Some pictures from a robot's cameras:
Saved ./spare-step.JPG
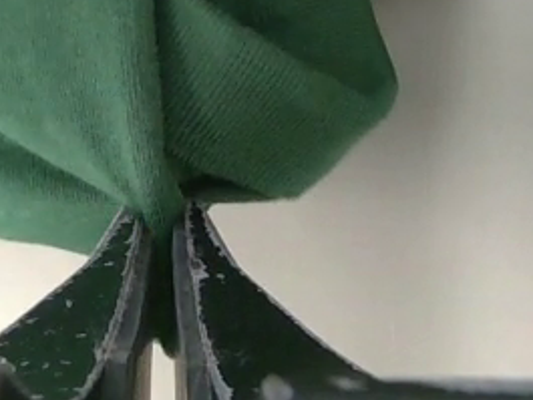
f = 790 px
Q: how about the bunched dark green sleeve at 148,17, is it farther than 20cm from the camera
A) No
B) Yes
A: A
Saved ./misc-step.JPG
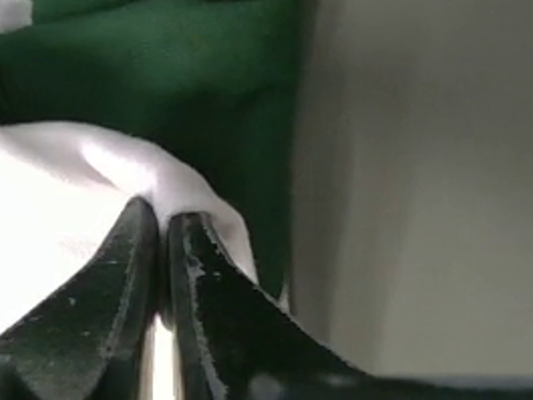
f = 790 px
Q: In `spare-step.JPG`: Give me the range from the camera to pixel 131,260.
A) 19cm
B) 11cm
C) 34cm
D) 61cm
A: B
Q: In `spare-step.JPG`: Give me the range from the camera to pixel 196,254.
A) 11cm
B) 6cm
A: A
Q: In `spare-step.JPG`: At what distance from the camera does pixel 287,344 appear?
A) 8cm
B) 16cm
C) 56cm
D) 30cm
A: A
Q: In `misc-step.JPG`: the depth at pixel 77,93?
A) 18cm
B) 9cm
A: A
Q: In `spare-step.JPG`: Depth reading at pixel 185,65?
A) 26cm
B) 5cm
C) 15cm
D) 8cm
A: C
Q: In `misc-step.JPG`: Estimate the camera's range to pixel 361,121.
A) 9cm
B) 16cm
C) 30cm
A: B
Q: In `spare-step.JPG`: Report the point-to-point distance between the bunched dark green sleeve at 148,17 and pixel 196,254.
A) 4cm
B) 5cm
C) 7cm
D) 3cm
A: B
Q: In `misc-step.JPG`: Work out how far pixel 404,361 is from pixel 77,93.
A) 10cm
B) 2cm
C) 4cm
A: A
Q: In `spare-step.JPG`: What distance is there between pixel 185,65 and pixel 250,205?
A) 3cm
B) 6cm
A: B
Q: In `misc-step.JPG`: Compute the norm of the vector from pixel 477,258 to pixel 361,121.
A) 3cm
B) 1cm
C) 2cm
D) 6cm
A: A
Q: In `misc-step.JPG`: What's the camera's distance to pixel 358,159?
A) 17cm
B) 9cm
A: A
